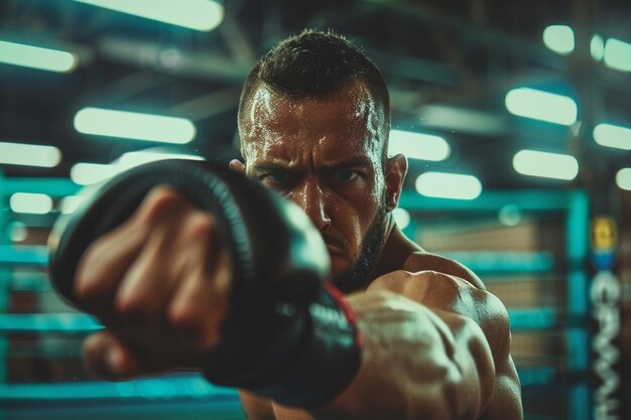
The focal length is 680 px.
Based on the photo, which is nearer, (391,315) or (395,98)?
(391,315)

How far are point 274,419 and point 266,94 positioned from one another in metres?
0.82

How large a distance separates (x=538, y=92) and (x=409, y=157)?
184 cm

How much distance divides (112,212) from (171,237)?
146mm

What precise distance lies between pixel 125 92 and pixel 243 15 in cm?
231

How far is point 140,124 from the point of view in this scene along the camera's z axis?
261 inches

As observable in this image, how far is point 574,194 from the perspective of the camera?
407 cm

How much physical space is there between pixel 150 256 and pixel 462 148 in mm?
11191

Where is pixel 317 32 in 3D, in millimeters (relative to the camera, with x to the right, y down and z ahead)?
(4, -484, 1843)

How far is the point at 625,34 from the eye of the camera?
21.7 feet

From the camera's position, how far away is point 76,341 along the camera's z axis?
27.2ft

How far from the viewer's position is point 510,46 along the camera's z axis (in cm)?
610

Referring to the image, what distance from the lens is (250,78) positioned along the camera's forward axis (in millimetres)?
1788

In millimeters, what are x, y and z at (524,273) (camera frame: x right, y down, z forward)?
(1307, 397, 4219)

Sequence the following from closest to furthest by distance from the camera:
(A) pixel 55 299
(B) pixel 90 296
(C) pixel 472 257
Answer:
(B) pixel 90 296
(C) pixel 472 257
(A) pixel 55 299

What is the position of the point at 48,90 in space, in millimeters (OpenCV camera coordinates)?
(-3439, -1547, 8711)

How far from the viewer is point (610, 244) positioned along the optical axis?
3834 mm

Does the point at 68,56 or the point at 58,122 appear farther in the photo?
the point at 58,122

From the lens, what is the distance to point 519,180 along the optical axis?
12.1 m

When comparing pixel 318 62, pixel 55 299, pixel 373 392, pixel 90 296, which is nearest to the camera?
pixel 90 296

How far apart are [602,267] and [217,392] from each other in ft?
7.67

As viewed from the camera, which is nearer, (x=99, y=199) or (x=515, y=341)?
(x=99, y=199)

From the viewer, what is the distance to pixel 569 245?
162 inches
